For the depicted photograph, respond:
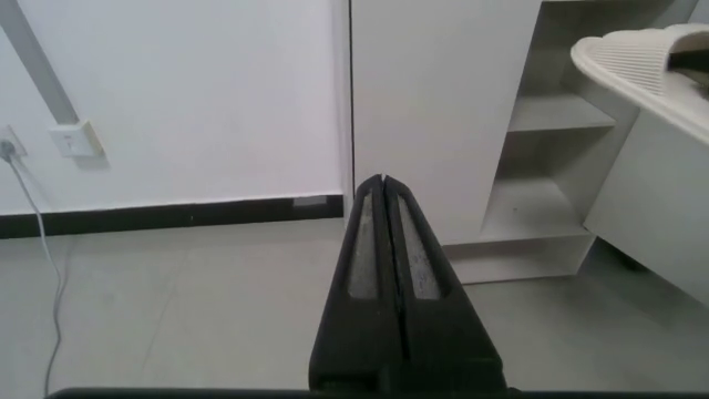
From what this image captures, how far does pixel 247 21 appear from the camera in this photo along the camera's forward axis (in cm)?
63.0

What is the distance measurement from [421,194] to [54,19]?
2.233 feet

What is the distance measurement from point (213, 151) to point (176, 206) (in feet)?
0.554

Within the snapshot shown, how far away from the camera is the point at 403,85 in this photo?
46.5 cm

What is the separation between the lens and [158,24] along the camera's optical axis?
0.619 meters

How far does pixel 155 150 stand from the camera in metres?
0.747

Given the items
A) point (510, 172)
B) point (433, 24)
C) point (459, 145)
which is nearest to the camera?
point (433, 24)

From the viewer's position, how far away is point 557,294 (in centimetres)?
72.7

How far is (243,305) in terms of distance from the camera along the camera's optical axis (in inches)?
27.90

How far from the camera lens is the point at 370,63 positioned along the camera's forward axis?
17.39 inches

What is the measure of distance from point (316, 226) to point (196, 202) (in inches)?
11.00

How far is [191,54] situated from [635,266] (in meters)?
1.009

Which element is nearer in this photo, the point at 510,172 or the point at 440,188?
the point at 440,188

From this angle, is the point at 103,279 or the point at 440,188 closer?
the point at 440,188

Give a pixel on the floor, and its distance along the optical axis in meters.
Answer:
(199, 299), 0.718 meters

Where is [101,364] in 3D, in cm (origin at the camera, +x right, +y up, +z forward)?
(-44.4, -28.5, 62.7)

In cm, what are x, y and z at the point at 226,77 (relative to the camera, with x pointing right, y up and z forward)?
(-23.8, 23.8, 67.8)

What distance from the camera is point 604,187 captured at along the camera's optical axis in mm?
613
